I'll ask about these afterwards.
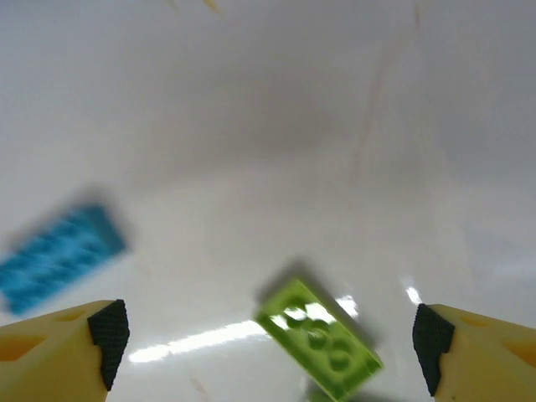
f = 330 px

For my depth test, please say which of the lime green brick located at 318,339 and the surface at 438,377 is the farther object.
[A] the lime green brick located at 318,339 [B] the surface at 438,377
[A] the lime green brick located at 318,339

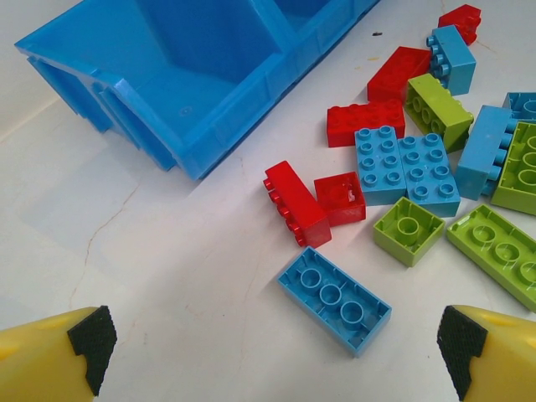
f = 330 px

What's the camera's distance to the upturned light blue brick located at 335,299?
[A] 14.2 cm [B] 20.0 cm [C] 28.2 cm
[B] 20.0 cm

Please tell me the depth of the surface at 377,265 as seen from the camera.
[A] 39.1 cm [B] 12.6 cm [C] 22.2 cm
[C] 22.2 cm

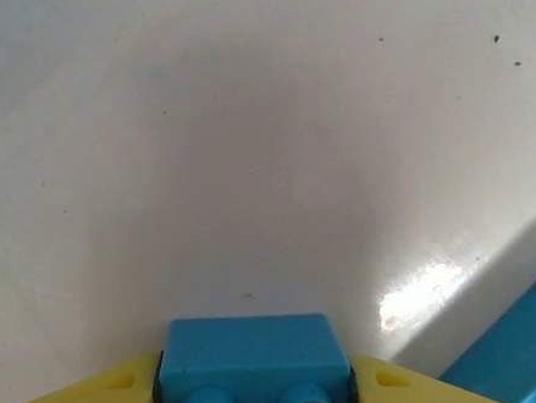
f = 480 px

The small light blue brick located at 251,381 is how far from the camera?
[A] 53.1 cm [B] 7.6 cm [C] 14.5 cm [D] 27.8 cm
[B] 7.6 cm

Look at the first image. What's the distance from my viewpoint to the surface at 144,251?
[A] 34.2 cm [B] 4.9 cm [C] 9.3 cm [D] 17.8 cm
[D] 17.8 cm

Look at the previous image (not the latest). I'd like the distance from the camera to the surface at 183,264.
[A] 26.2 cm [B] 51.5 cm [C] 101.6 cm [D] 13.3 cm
[A] 26.2 cm

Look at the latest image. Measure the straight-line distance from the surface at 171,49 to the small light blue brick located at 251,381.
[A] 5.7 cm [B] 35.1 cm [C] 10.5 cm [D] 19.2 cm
[A] 5.7 cm

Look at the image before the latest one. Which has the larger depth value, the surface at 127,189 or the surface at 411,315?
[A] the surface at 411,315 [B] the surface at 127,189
[B] the surface at 127,189

